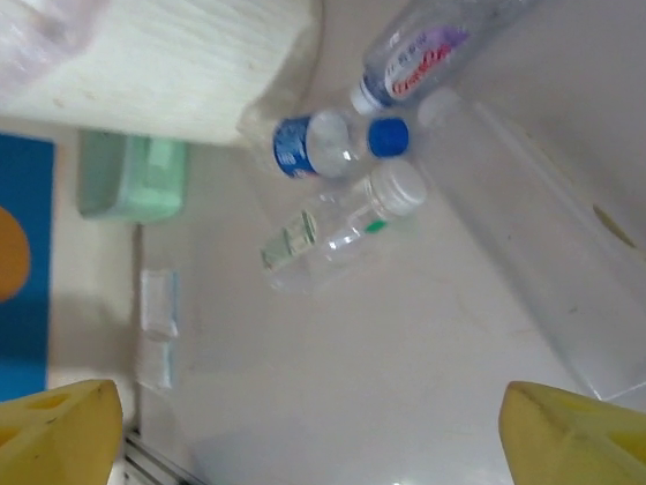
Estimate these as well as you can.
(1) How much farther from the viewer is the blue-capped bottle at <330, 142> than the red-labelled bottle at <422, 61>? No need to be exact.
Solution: The extra depth of the blue-capped bottle at <330, 142> over the red-labelled bottle at <422, 61> is 63 mm.
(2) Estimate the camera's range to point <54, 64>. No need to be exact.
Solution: The distance between the lens and point <54, 64> is 299 mm.
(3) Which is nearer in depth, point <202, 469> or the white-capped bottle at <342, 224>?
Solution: For point <202, 469> versus the white-capped bottle at <342, 224>, closer to the camera is the white-capped bottle at <342, 224>.
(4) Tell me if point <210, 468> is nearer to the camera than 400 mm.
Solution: no
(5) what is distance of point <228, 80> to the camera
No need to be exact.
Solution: The z-distance from the camera to point <228, 80> is 401 mm.
